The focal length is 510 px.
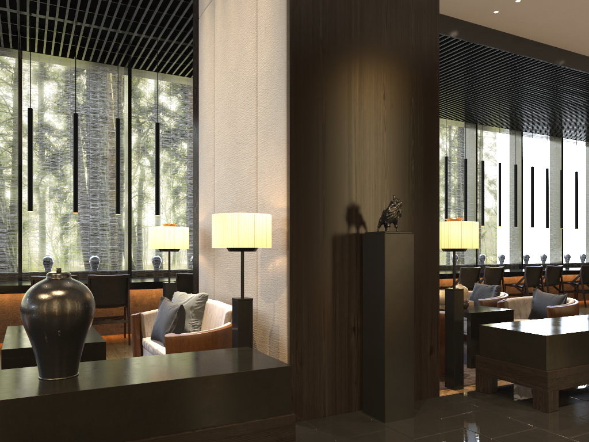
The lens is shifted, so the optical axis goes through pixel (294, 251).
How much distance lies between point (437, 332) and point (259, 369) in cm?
183

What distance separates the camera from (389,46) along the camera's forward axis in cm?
359

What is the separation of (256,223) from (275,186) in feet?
1.64

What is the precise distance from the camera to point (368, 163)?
351cm

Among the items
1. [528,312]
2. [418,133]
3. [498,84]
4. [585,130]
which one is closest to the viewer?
[418,133]

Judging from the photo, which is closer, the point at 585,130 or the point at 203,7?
the point at 203,7

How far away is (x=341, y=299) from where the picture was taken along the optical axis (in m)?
3.41

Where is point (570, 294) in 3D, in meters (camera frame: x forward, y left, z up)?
(11.03, -5.97, -0.95)

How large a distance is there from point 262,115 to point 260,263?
106 cm

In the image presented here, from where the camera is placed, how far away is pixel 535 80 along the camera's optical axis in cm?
851

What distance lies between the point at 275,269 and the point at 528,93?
781 cm

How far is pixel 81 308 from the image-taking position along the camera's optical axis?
2.25 metres

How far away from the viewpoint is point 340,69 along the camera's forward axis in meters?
3.40

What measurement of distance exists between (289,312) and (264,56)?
5.98 ft

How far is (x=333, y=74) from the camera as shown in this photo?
3.38 m

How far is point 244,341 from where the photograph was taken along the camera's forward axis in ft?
10.4

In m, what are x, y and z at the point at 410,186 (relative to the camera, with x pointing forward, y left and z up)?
(3.68, -0.84, 0.47)

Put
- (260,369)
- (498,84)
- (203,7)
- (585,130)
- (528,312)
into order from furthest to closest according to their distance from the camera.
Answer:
(585,130) > (498,84) > (528,312) > (203,7) > (260,369)

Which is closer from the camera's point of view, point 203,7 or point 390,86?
point 390,86

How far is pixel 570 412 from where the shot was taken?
11.2 feet

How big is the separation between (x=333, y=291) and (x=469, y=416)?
1.21 m

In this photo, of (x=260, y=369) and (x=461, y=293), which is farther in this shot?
(x=461, y=293)

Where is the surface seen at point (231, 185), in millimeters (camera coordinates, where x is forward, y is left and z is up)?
(4207, 520, 541)
